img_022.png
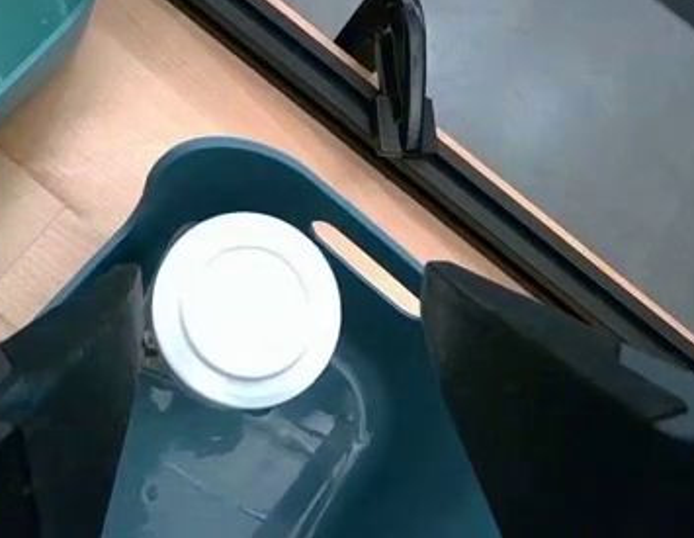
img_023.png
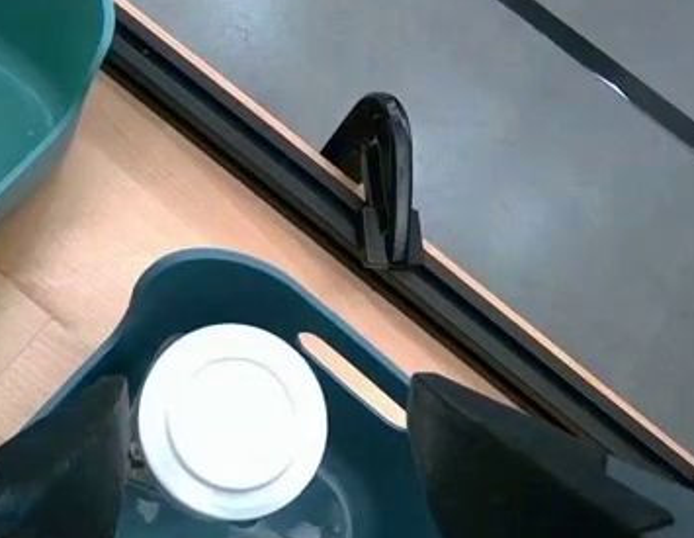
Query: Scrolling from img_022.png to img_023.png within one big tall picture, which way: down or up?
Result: up
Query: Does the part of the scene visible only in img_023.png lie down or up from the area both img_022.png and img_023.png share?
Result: up
